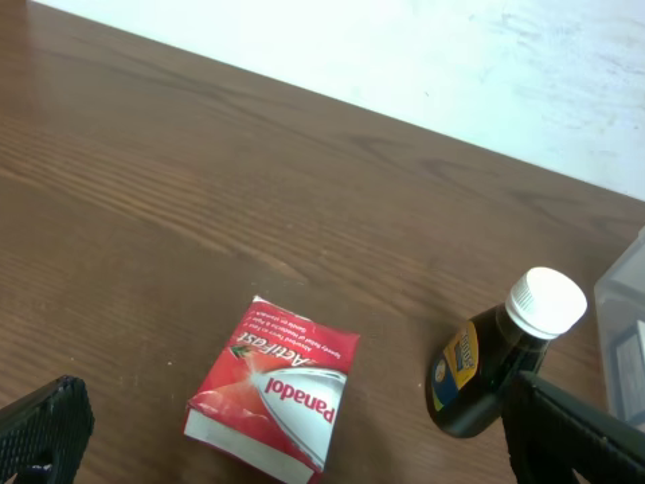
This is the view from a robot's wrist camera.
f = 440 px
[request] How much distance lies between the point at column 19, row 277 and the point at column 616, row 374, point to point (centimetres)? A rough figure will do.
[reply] 42 centimetres
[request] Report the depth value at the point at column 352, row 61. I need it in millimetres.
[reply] 571 millimetres
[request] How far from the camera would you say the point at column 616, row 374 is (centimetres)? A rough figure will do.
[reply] 33 centimetres
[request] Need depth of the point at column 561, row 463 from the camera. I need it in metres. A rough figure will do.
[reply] 0.08 metres
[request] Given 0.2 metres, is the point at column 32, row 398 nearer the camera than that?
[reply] Yes
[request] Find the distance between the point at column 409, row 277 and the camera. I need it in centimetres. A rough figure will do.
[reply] 37 centimetres
